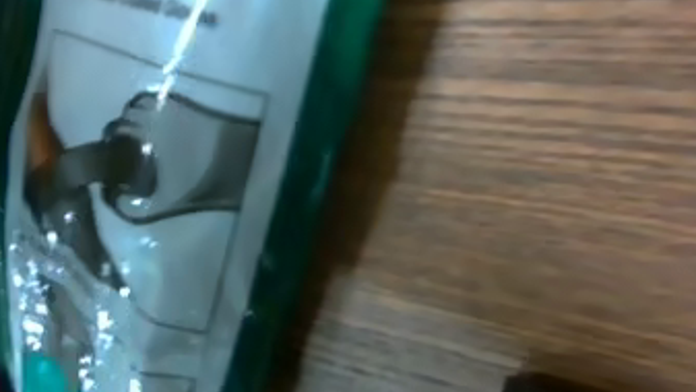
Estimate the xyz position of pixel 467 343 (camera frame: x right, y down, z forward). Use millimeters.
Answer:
(17, 22, 105)

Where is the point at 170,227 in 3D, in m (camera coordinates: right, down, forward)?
(-0.028, 0.005, 0.103)

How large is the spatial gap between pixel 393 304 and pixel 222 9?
53 mm

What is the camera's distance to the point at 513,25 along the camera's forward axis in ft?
0.310

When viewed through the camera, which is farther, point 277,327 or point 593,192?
point 277,327

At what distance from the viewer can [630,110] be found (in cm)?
9.0

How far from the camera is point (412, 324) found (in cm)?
10.8

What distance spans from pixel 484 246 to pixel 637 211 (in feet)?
0.067

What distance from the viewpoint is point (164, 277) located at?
105 millimetres

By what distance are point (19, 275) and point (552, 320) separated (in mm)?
98

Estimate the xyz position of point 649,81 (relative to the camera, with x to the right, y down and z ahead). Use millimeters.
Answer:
(37, -14, 89)

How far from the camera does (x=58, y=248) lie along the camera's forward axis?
0.116 meters

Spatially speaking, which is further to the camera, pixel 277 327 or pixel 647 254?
pixel 277 327

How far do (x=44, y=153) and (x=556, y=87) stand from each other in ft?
0.279

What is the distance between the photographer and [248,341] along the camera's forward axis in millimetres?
111

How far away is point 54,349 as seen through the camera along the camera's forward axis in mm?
122

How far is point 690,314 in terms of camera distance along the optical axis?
0.091m

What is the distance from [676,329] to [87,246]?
0.290 ft

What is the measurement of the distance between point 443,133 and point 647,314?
0.117 feet

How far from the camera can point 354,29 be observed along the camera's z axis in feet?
0.312
